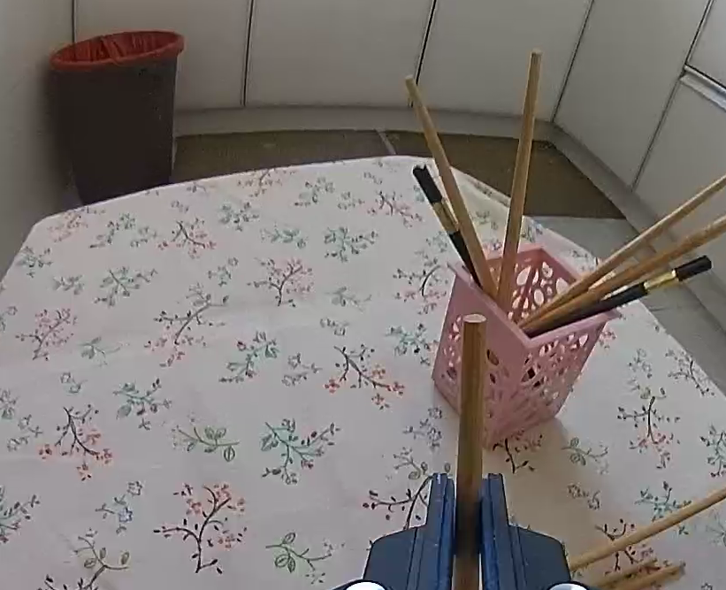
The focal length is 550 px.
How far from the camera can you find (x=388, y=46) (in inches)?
46.55

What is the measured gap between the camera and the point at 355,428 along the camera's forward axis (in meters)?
0.344

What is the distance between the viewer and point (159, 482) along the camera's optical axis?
0.978 ft

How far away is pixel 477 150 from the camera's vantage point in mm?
1332

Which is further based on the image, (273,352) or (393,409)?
(273,352)

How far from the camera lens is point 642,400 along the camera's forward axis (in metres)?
0.384

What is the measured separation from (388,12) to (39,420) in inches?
43.64

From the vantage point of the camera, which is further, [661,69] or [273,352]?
[661,69]

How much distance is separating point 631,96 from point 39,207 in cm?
124.6

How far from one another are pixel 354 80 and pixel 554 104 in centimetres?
55.2

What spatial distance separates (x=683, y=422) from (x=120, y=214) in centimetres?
54.2

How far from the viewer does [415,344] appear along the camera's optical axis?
409 mm

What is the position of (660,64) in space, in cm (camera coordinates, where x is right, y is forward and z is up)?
(60.3, 96.9, 51.9)

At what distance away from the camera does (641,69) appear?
3.366ft

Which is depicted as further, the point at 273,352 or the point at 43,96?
the point at 43,96

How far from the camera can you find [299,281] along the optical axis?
453mm

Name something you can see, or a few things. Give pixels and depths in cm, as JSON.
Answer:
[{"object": "table", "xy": [162, 400], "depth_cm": 34.6}, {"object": "basket", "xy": [515, 347], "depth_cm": 28.3}]

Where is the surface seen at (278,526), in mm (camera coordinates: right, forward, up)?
(-52, 286, -128)
